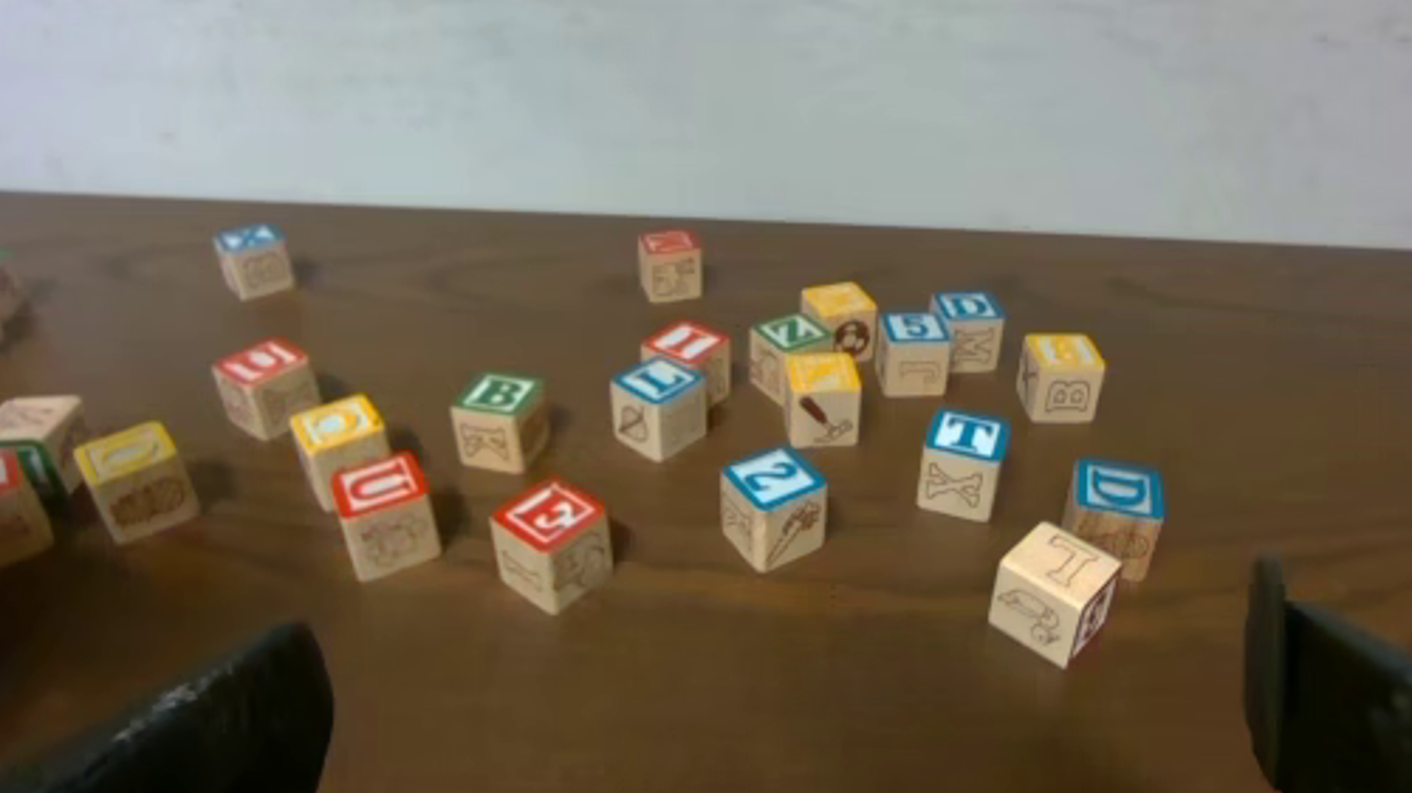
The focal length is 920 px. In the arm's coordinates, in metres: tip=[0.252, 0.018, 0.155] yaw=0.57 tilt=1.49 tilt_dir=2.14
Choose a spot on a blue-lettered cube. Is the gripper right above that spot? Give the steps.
Blue-lettered cube: pixel (775, 492)
Where the gripper would land: below the image
Offset right in the image ≈ -0.001 m
Offset up in the image ≈ 0.200 m
Image right, in the arm's axes = (cos(yaw), sin(yaw)) = (cos(0.57), sin(0.57)) = (0.842, 0.540)
Image up, in the arm's axes = (-sin(yaw), cos(yaw)) = (-0.540, 0.842)
Move = offset right * image right + offset up * image up = -0.001 * (0.842, 0.540) + 0.200 * (-0.540, 0.842) = (-0.109, 0.168) m
New position = tip + move = (0.252, 0.018) + (-0.109, 0.168) = (0.143, 0.186) m
Length of the move = sqrt((-0.109)^2 + 0.168^2) = 0.200 m
Lined up (within 0.02 m)? 0.200 >= 0.02, so no
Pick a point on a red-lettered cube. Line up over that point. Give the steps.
Red-lettered cube: pixel (549, 526)
Where the gripper would land: below the image
Offset right in the image ≈ -0.079 m
Offset up in the image ≈ 0.181 m
Image right, in the arm's axes = (cos(yaw), sin(yaw)) = (cos(0.57), sin(0.57)) = (0.842, 0.540)
Image up, in the arm's axes = (-sin(yaw), cos(yaw)) = (-0.540, 0.842)
Move = offset right * image right + offset up * image up = -0.079 * (0.842, 0.540) + 0.181 * (-0.540, 0.842) = (-0.164, 0.110) m
New position = tip + move = (0.252, 0.018) + (-0.164, 0.110) = (0.088, 0.128) m
Length of the move = sqrt((-0.164)^2 + 0.110^2) = 0.197 m
Lined up before the move (within 0.02 m)? 0.197 >= 0.02, so no
